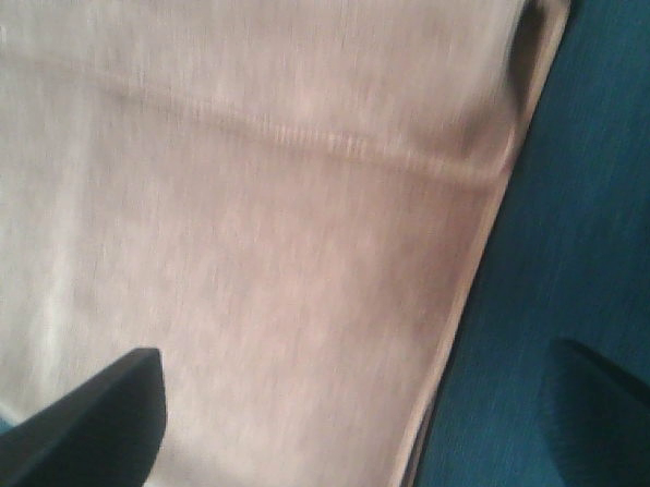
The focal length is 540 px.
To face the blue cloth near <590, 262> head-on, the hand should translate seven centimetres to the right and one centimetre up.
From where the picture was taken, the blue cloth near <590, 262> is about seventeen centimetres away.
